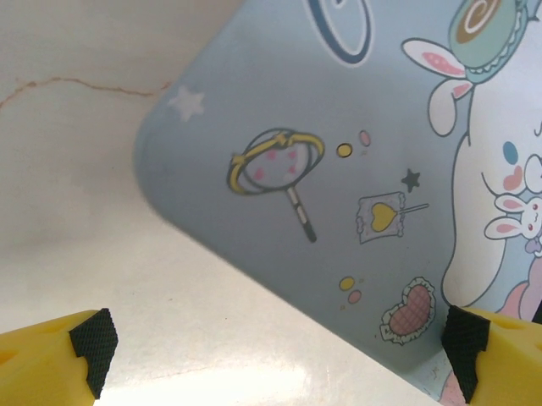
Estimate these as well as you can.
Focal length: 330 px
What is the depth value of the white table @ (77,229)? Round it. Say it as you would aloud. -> Twelve centimetres.
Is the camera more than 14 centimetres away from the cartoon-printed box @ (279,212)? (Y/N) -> N.
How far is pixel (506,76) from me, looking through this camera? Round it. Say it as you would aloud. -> Ten centimetres.
